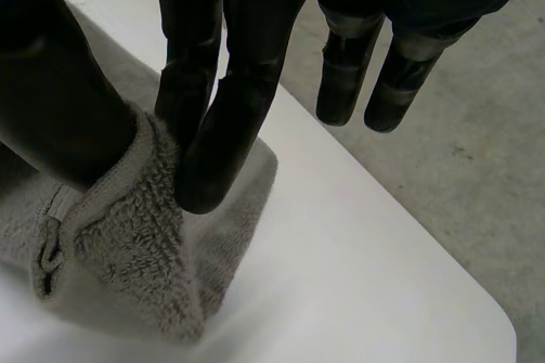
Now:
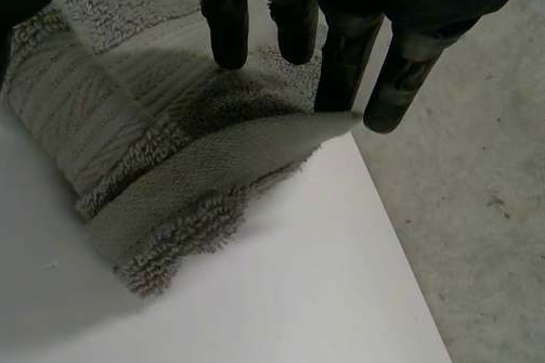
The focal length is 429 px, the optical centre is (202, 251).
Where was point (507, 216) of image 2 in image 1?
[470, 157]
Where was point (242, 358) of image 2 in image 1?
[296, 303]
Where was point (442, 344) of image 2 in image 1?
[461, 268]
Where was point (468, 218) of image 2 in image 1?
[443, 168]
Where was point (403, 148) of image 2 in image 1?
[376, 135]
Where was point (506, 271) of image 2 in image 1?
[486, 197]
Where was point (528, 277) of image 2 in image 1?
[504, 196]
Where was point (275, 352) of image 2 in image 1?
[316, 297]
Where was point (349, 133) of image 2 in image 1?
[332, 138]
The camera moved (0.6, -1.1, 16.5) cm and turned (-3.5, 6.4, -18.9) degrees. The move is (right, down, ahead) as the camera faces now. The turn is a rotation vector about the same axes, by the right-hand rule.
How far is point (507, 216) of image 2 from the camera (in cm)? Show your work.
In image 1: (470, 157)
Lens distortion: small
Without the rotation = (470, 157) rotated by (3.5, -6.4, 18.9) degrees = (429, 216)
Disparity in x = 429 - 507 = -78 px
Pixels from centre = 429 - 202 = 227 px
Depth = (focal length * move right - pixels from centre * move ahead) / disparity = (429 * 0.6 - 227 * 16.5) / (-78) = (257.4 - 3745.5) / (-78) = -3488.1 / (-78) = 44.7 cm
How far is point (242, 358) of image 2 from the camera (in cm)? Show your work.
In image 1: (296, 303)
Lens distortion: small
Without the rotation = (296, 303) rotated by (3.5, -6.4, 18.9) degrees = (230, 296)
Disparity in y = 296 - 358 = -62 px
Pixels from centre = 296 - 251 = 45 px
Depth = (focal length * move down - pixels from centre * move ahead) / disparity = (429 * (-1.1) - 45 * 16.5) / (-62) = (-471.9 - 742.5) / (-62) = -1214.4 / (-62) = 19.6 cm
